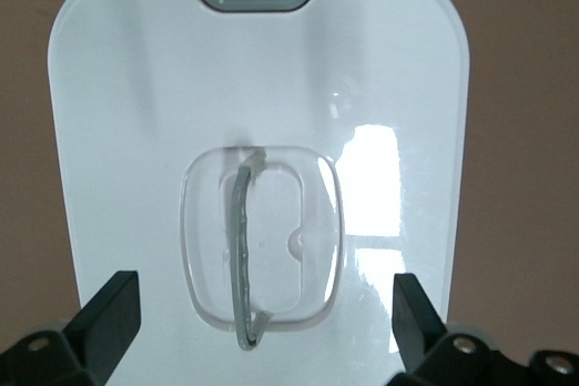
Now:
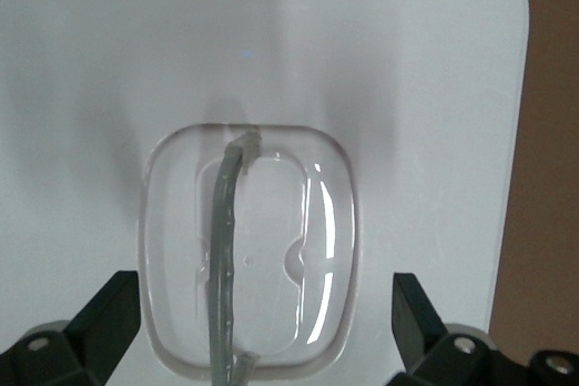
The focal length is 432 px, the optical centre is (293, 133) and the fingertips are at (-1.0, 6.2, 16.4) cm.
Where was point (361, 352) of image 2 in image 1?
[348, 310]
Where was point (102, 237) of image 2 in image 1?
[154, 230]
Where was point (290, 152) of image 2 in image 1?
[288, 165]
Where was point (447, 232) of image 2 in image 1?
[410, 221]
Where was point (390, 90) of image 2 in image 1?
[361, 117]
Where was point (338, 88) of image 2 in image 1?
[322, 117]
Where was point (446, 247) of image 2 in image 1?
[410, 233]
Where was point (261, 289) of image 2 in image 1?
[271, 265]
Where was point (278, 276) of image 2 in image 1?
[284, 255]
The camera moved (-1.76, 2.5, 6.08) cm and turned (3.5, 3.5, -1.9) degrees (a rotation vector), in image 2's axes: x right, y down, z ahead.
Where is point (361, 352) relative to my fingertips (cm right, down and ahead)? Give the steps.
Same point in image 1: (348, 310)
Lens distortion: small
With the camera's turn undone = (348, 310) rotated by (-3.5, -3.5, 1.9) degrees = (316, 342)
Parallax in x = 316 - 361 = -45 px
Pixels from centre = 316 - 293 = 23 px
Depth = (focal length * move right - pixels from centre * move ahead) / parallax = (432 * (-1.76) - 23 * 6.08) / (-45) = (-760.32 - 139.84) / (-45) = -900.16 / (-45) = 20.0 cm
Right of the camera = (x - centre x) * depth / focal length = (361 - 293) * 20.0 / 432 = 3.1 cm
Down from the camera = (y - centre y) * depth / focal length = (352 - 133) * 20.0 / 432 = 10.1 cm
From the fingertips = (right, down, depth) - fingertips = (3.1, 10.1, 20.0) - (-1.0, 6.2, 16.4) = (4.1, 3.9, 3.6) cm
Between the fingers? no
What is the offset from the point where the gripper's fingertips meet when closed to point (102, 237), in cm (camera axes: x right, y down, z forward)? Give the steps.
Same point in image 1: (154, 230)
Lens distortion: small
With the camera's turn undone = (154, 230) rotated by (-3.5, -3.5, 1.9) degrees = (118, 255)
Parallax in y = 255 - 237 = 18 px
Pixels from centre = 255 - 133 = 122 px
Depth = (focal length * move down - pixels from centre * move ahead) / parallax = (432 * 2.5 - 122 * 6.08) / 18 = (1080 - 741.76) / 18 = 338.24 / 18 = 18.8 cm
Right of the camera = (x - centre x) * depth / focal length = (102 - 293) * 18.8 / 432 = -8.3 cm
Down from the camera = (y - centre y) * depth / focal length = (237 - 133) * 18.8 / 432 = 4.5 cm
From the fingertips = (right, down, depth) - fingertips = (-8.3, 4.5, 18.8) - (-1.0, 6.2, 16.4) = (-7.3, -1.7, 2.4) cm
Between the fingers? no
